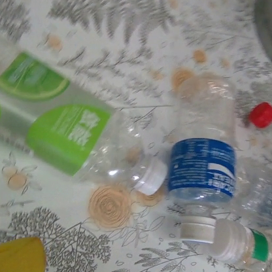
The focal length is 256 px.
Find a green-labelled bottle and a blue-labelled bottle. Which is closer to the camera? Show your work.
Green-labelled bottle: at (52, 121), depth ~ 16.6 cm
Blue-labelled bottle: at (202, 167), depth ~ 21.9 cm
Comparison: 16.6 < 21.9
Closer to the camera: green-labelled bottle
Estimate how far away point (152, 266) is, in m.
0.23
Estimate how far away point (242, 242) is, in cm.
23.6
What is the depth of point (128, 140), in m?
0.20
